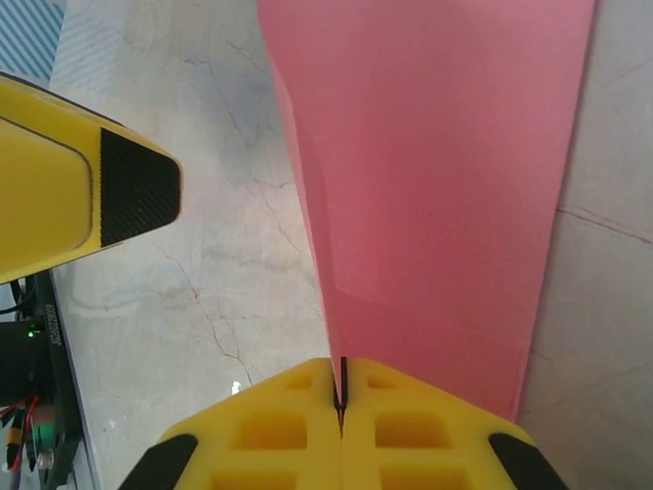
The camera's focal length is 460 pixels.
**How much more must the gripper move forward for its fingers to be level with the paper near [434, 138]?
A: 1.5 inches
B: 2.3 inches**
A

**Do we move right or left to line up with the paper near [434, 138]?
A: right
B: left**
A

